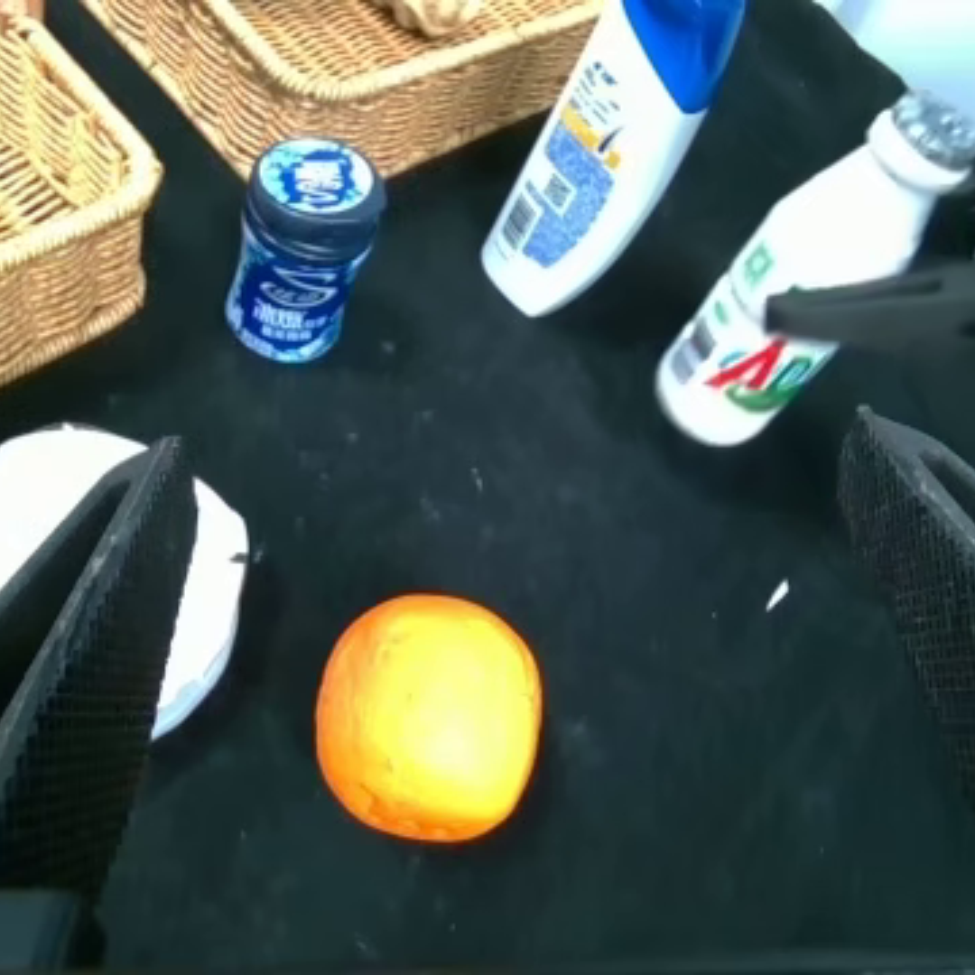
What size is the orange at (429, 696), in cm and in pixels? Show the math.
True size: about 7.2 cm
Opposite edges: (429, 597), (429, 840)
Size in pixels = 840 - 597 = 243 px
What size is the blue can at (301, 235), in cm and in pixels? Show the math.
True size: about 8.9 cm
Opposite edges: (263, 353), (333, 142)
Size in pixels = sqrt((333 - 263)^2 + (353 - 142)^2) = 222 px
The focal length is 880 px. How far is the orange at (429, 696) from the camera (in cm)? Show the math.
Distance from the camera = focal length * true size / size in pixels = 880 * 7.2 / 243 = 26.1 cm
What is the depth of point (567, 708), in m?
0.336
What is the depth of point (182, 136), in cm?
41.2
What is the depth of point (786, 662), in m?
0.380
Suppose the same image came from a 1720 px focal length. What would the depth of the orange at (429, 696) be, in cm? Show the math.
Distance from the camera = focal length * true size / size in pixels = 1720 * 7.2 / 243 = 51.0 cm
